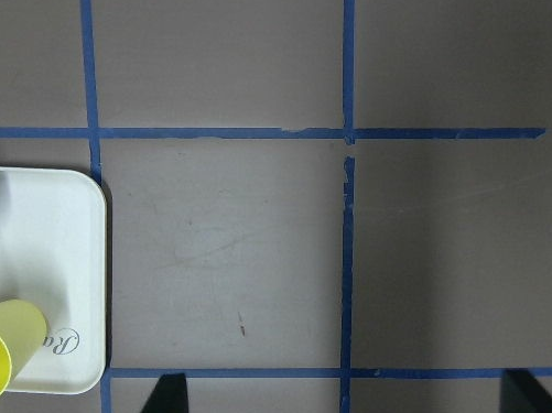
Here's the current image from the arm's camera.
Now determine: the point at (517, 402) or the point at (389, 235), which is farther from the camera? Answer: The point at (389, 235).
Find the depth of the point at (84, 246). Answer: 501 millimetres.
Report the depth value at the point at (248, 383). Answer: 520 millimetres.
